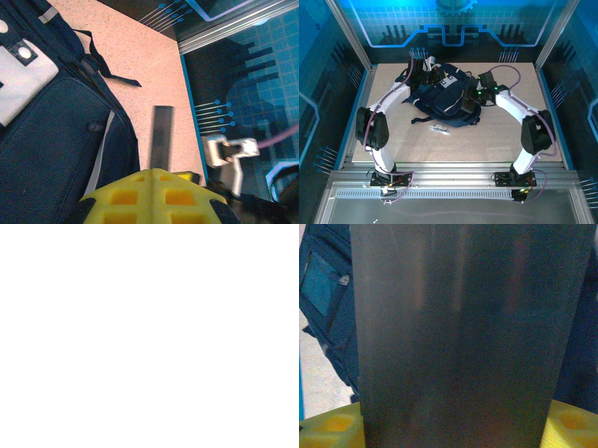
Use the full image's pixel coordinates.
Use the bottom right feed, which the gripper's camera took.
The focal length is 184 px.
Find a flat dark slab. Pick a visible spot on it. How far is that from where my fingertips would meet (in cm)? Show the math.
Where the fingertips would meet: at (451, 405), depth ≈ 9.3 cm
Flat dark slab: at (457, 336), depth ≈ 5.9 cm
Ahead = object depth - fingertip depth = 5.9 - 9.3 = -3.4 cm
Right of the fingertips ≈ 0.1 cm
Down from the fingertips ≈ -3.5 cm
Straight-line distance = sqrt(ahead^2 + right^2 + down^2) = sqrt((-3.4)^2 + 0.1^2 + (-3.5)^2) = 4.9 cm
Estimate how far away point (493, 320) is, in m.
0.058
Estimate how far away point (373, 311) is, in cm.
5.9
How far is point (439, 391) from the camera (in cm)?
6.4
